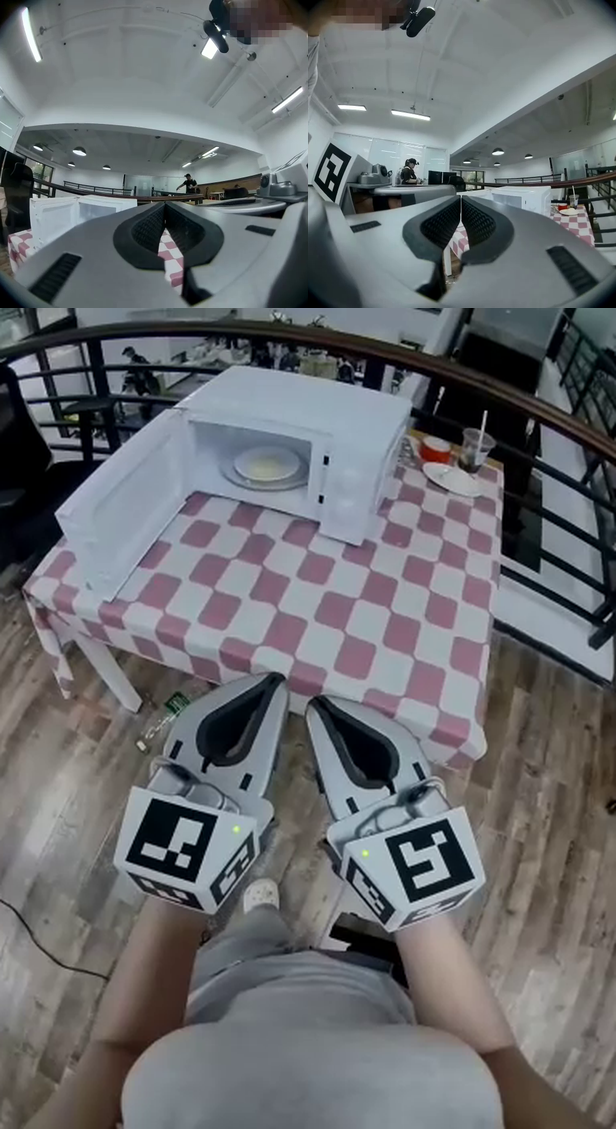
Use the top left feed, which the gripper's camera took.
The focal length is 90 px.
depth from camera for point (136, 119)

166 cm

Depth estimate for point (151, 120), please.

171 cm

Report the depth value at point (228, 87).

152 cm

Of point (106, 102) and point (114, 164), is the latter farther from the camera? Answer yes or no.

Yes

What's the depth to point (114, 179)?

545 cm

